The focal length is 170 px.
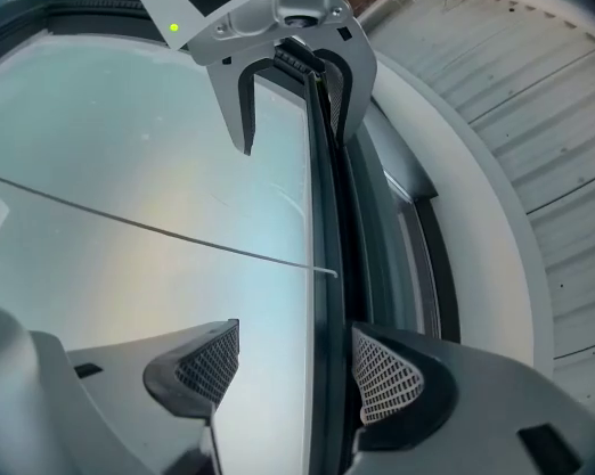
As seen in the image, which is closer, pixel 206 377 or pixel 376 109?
pixel 206 377

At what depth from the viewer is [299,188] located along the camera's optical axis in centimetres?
24.4

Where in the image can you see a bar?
(293, 73)

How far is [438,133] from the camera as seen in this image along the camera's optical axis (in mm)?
662

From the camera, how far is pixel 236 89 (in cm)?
9.4

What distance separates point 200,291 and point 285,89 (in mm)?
401

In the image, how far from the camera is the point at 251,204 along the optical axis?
189mm

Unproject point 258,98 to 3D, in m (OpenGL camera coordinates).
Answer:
(-0.072, 0.261, -0.267)

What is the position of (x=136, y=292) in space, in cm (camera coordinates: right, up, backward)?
(-12.4, -4.2, -9.9)

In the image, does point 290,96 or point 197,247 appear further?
point 290,96

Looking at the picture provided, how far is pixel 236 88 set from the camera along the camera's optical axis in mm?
93

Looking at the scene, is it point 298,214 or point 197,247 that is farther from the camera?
point 298,214

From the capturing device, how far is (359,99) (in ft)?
0.35

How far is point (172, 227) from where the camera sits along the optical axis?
13.1 centimetres

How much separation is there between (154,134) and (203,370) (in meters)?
0.23

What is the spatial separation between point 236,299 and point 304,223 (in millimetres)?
127

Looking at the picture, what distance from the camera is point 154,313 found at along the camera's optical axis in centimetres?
10.2

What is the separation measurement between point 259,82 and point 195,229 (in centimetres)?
34.0
